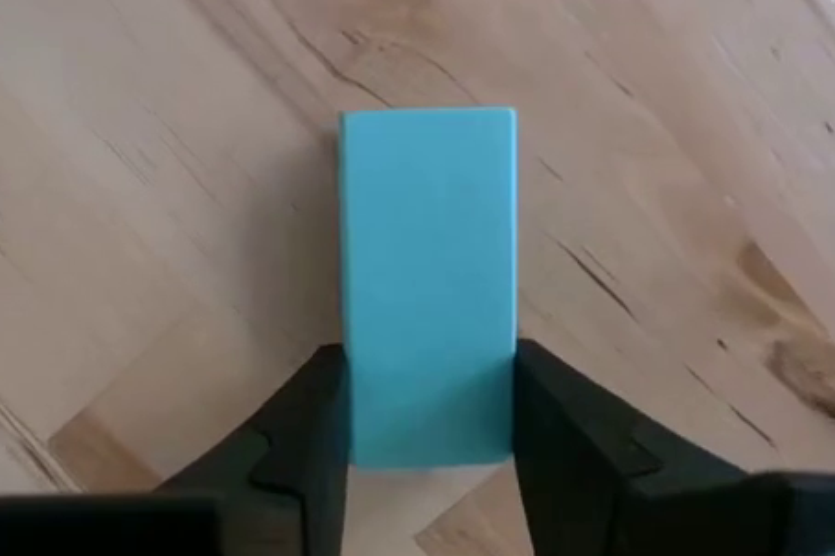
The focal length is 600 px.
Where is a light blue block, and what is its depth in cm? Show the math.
Location: (427, 157)
Endpoints: (428, 109), (428, 466)
Apparent size = 466 - 109 = 357 px
Actual size ≈ 5.8 cm
Depth = focal length × actual size / apparent size = 600 × 5.8 / 357 = 9.7 cm
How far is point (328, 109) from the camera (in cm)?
11.0
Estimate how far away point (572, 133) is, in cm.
11.0
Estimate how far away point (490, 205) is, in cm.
9.4
